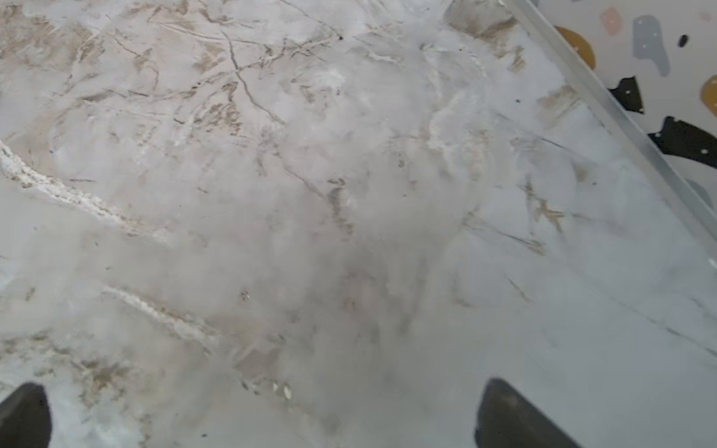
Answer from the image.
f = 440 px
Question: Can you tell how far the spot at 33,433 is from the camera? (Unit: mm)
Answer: Around 83 mm.

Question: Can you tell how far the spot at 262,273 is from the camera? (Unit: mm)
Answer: Around 230 mm.

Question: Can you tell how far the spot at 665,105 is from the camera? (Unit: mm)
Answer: Around 336 mm.

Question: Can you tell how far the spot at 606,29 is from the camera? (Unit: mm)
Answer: Around 357 mm.

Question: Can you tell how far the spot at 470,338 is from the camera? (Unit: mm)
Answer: Around 229 mm.

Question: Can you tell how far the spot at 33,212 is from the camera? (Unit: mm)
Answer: Around 230 mm.

